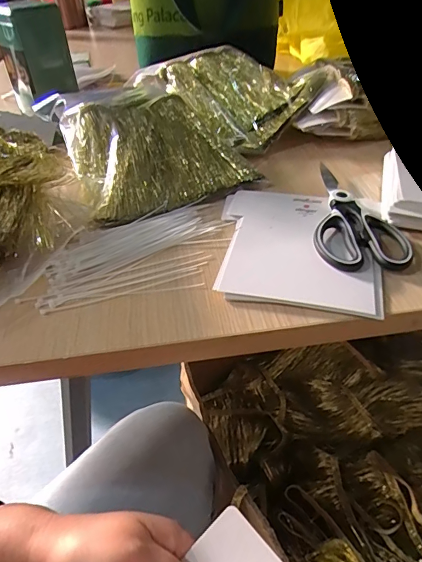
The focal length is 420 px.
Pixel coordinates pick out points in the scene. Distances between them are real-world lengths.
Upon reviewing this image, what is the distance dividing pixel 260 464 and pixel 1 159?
58.7 centimetres

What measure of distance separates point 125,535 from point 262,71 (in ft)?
2.022

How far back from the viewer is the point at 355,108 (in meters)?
0.553

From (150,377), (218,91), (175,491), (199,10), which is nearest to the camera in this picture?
(175,491)

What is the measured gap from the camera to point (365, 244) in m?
0.391

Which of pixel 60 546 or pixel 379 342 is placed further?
pixel 379 342

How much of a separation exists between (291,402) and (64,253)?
49.5cm

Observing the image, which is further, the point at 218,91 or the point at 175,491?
the point at 218,91

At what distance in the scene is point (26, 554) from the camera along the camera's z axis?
0.254m

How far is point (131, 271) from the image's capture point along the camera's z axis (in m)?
0.392

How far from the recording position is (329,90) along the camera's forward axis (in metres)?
0.578

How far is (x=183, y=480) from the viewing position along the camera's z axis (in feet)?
1.518

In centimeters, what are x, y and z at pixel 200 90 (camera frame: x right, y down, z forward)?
(-1.5, -27.3, 59.7)

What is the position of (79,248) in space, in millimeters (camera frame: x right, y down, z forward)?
(-129, -32, 408)

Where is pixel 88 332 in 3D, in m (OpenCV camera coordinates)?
(-0.100, 0.042, 0.338)

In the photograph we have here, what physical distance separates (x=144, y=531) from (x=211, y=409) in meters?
0.490

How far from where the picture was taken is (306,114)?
57.1 cm

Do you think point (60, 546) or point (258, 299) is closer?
point (60, 546)

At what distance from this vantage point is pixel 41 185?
42.2 cm

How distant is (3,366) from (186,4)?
66.1 centimetres

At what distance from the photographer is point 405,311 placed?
0.341m

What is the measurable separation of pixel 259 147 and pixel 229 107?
0.260 feet

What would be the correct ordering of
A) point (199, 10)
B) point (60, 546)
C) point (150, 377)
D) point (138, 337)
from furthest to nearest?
point (150, 377), point (199, 10), point (138, 337), point (60, 546)
